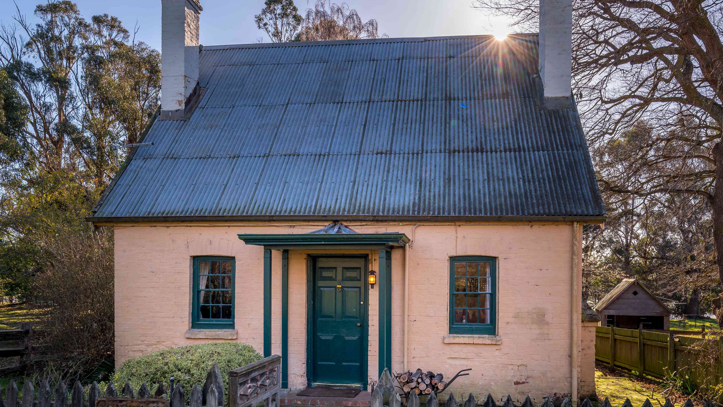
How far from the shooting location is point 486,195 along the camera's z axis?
1000cm

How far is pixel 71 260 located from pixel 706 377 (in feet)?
40.1

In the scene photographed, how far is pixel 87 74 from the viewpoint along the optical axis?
2817 centimetres

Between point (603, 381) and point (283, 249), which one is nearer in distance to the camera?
point (283, 249)

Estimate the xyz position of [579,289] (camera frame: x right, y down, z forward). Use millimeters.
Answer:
(3619, 1436, 9484)

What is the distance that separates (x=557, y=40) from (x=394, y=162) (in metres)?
4.38

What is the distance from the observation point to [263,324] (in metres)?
10.1

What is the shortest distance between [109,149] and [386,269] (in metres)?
20.7

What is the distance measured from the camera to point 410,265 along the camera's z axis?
9910mm

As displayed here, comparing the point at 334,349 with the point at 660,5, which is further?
the point at 660,5

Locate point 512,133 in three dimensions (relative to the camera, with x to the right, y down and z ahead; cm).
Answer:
(296, -138, 1129)

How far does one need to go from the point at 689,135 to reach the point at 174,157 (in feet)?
44.8

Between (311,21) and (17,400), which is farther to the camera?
(311,21)

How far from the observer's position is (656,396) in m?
10.4

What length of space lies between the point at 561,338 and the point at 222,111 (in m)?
8.51

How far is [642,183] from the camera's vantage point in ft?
52.9

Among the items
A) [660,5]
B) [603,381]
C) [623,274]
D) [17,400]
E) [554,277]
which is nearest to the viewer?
[17,400]

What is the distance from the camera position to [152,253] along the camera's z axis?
1062 centimetres

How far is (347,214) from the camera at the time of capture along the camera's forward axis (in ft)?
32.6

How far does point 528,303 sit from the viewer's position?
964 centimetres

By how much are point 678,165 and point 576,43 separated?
4.85 m

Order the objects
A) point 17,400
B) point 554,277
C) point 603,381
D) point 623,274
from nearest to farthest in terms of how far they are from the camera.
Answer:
1. point 17,400
2. point 554,277
3. point 603,381
4. point 623,274

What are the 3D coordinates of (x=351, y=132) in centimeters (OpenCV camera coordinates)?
(-20, -145, 1181)
